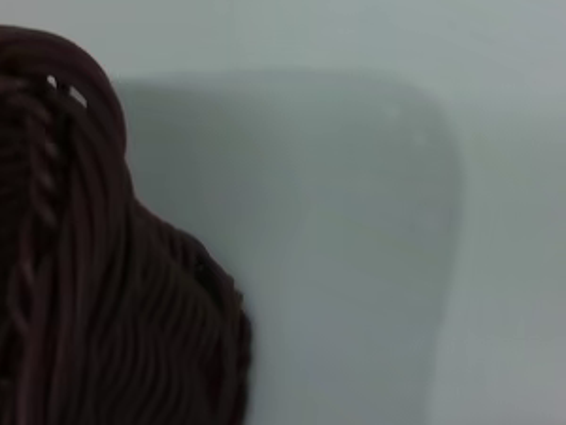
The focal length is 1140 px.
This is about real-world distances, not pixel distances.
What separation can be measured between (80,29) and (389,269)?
16.5 centimetres

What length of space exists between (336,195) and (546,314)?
0.246ft

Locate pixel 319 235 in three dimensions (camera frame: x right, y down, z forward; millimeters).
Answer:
(11, 7, 334)

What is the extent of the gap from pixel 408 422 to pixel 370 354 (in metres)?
0.022

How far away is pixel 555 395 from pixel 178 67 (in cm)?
17.4

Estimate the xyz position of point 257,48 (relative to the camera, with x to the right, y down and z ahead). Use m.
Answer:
(-0.008, -0.054, 0.373)

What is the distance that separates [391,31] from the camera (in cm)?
34.8

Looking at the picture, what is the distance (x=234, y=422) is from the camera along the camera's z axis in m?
0.315

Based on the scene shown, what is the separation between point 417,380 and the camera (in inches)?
11.91

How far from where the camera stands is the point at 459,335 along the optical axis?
30.1 centimetres

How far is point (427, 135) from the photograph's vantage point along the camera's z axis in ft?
1.078

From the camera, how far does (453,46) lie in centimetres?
33.5

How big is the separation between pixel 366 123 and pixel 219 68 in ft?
0.207

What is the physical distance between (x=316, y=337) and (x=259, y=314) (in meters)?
0.021

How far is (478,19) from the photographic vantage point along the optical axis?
1.098ft

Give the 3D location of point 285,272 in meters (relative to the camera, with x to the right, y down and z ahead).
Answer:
(0.001, 0.018, 0.335)

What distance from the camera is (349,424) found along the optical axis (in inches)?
12.12

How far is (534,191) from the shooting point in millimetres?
305
